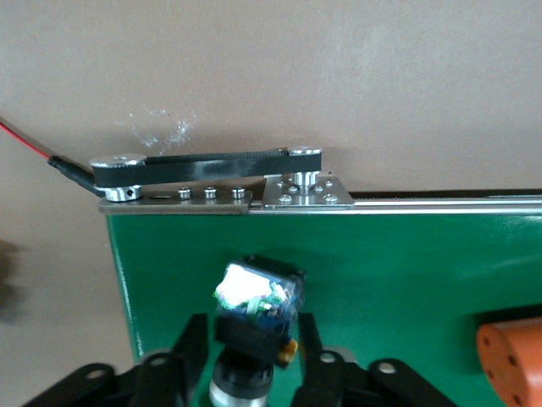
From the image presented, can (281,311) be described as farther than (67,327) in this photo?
No

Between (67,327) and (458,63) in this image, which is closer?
(458,63)

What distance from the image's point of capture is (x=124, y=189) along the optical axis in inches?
6.78

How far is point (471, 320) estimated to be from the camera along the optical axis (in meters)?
0.19

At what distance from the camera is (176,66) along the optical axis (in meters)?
0.21

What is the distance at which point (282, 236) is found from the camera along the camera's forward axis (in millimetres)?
174

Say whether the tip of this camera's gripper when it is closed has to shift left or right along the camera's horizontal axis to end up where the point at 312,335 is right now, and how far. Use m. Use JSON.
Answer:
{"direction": "right", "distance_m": 0.027}

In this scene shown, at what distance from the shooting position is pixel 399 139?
22.6cm

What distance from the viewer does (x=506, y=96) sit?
0.710ft

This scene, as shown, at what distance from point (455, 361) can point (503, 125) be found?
0.16 m

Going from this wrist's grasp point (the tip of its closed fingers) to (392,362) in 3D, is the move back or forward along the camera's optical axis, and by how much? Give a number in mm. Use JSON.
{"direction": "back", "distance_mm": 56}

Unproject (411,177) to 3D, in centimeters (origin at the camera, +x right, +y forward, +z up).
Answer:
(9.9, 23.4, 2.1)

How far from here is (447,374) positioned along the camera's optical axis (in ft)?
0.65

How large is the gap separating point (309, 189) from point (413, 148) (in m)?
0.09

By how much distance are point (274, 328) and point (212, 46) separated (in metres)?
0.17

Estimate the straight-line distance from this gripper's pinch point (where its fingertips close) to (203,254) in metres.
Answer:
0.05

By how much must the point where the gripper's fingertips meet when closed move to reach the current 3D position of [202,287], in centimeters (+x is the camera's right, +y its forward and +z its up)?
(-3.0, 2.0, 1.7)

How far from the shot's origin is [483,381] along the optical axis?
0.652 feet

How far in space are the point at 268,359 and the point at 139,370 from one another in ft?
0.16

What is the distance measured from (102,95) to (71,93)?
21mm

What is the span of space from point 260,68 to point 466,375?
0.754ft

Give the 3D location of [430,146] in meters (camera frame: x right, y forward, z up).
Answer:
(0.109, 0.227, 0.042)

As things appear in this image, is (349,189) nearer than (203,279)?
No

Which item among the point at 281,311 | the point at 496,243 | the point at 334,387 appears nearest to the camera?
the point at 334,387

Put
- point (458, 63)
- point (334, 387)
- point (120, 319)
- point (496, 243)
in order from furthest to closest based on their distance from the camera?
point (120, 319)
point (458, 63)
point (496, 243)
point (334, 387)

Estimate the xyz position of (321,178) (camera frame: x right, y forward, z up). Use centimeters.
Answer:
(3.3, 22.9, 2.0)

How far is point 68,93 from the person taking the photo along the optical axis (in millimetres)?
218
